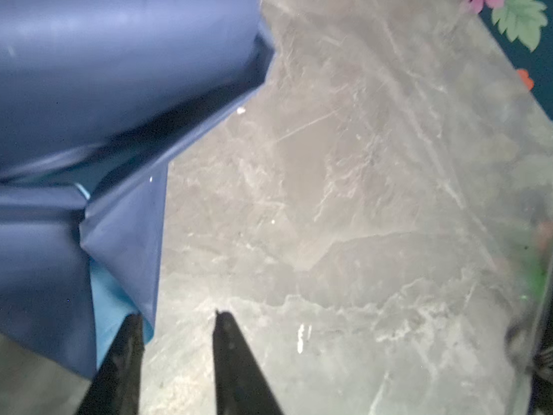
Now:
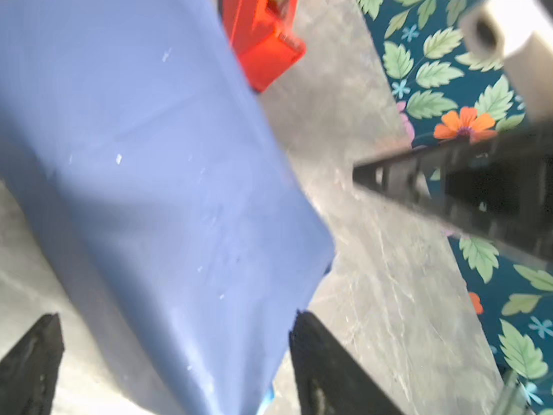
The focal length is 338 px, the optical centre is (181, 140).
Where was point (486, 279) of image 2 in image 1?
[533, 46]
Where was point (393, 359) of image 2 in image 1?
[433, 167]
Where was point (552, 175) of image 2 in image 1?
out of view
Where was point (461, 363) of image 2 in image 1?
[520, 151]
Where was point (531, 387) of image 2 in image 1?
out of view
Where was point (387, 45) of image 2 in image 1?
out of view
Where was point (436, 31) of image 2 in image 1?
out of view
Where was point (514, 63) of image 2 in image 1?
out of view
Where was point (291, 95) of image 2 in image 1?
out of view
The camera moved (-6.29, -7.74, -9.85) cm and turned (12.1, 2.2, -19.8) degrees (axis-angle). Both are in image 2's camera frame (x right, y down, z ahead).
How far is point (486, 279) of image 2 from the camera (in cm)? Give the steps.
In image 1: (533, 46)
Lens distortion: small, but non-square pixels can throw off triangulation
Depth ≈ 57.5 cm
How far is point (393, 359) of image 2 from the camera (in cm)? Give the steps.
In image 1: (433, 167)
Lens distortion: small, but non-square pixels can throw off triangulation
Depth ≈ 35.8 cm
